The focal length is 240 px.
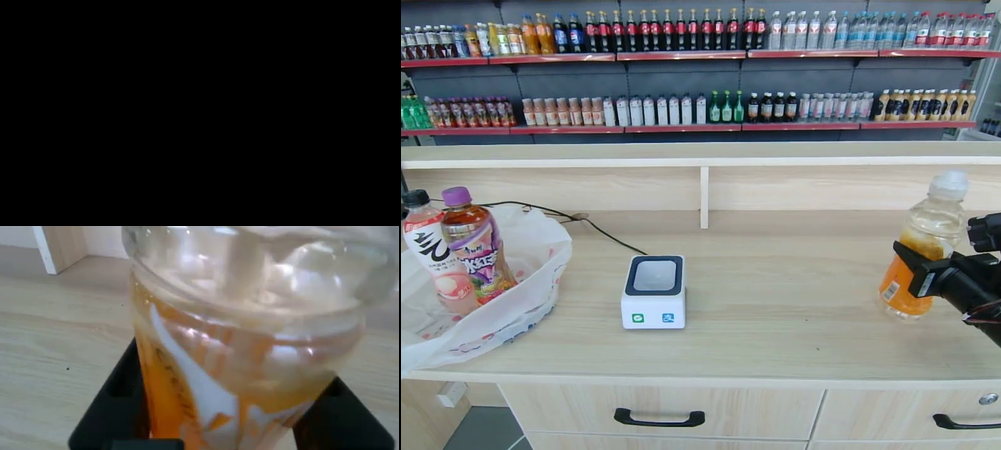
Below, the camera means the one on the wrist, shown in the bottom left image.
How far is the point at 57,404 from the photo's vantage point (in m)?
0.237

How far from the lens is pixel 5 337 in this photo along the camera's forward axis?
0.310 metres

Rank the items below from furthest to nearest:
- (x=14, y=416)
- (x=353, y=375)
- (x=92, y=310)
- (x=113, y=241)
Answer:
1. (x=113, y=241)
2. (x=92, y=310)
3. (x=353, y=375)
4. (x=14, y=416)

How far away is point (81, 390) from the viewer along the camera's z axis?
0.825ft

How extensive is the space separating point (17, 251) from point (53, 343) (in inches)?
14.47

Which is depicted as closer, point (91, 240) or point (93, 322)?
point (93, 322)

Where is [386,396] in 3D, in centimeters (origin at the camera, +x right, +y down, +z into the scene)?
(20.4, 6.4, 26.6)

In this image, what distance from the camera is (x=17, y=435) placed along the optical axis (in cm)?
21.1

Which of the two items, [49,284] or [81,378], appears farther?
[49,284]

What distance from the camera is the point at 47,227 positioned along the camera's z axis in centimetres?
41.4

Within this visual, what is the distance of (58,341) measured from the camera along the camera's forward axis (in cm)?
30.9

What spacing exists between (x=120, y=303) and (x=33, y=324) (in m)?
0.121

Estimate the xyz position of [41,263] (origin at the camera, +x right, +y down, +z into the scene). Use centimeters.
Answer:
(-31.8, -15.1, 48.9)

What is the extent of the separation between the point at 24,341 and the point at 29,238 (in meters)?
0.363

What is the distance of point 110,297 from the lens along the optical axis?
39.8 cm

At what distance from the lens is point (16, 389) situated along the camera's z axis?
0.249 metres

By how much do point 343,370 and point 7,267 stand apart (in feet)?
1.960

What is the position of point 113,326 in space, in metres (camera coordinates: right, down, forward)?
(-0.119, -0.017, 0.340)

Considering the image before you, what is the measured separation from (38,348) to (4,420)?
9.9 centimetres

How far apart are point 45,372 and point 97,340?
0.228 feet

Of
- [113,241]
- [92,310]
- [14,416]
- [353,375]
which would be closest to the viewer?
[14,416]

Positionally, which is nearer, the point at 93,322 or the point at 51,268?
the point at 93,322

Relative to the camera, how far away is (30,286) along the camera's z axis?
418 mm
